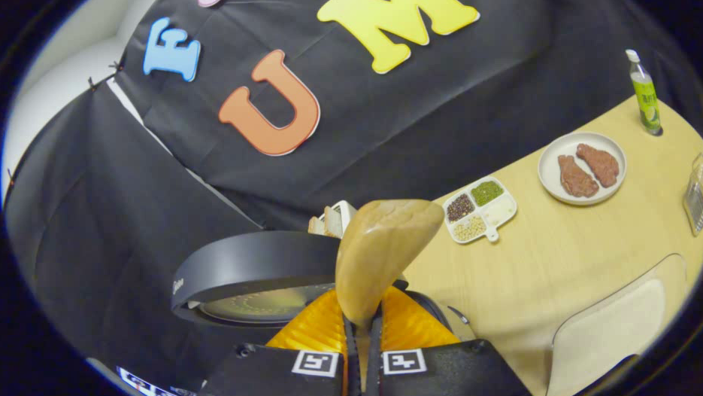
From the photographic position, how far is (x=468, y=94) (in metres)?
0.536

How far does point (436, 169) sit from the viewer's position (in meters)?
0.693

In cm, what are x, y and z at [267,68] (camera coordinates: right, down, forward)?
(-23.6, -40.3, 54.9)

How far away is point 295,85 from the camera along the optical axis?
1.901 feet

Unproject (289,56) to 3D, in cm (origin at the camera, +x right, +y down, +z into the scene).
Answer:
(-17.1, -42.7, 53.0)

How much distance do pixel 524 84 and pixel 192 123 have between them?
1.000 m

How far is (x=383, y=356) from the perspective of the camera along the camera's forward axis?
2.55 inches

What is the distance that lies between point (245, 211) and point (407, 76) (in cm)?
71.0

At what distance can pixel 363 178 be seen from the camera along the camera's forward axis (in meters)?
0.729

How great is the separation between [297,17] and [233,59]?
0.748 feet

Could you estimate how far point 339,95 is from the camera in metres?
0.593

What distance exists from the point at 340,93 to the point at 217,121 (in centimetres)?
39.3

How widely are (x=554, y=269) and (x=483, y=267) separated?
14.9cm

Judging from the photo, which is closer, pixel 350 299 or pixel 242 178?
pixel 350 299

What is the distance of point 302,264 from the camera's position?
0.481 ft

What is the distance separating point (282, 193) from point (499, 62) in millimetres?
787

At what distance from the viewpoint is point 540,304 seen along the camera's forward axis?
26.3 cm

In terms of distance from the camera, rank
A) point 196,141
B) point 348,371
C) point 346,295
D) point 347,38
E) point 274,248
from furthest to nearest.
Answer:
1. point 196,141
2. point 347,38
3. point 274,248
4. point 346,295
5. point 348,371

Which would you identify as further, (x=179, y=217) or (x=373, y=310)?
(x=179, y=217)

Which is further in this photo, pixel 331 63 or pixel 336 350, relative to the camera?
pixel 331 63

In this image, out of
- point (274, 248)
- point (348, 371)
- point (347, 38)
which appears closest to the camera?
point (348, 371)

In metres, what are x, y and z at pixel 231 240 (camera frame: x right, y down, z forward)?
(-0.084, 0.034, 0.153)

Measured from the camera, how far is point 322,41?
50.6cm
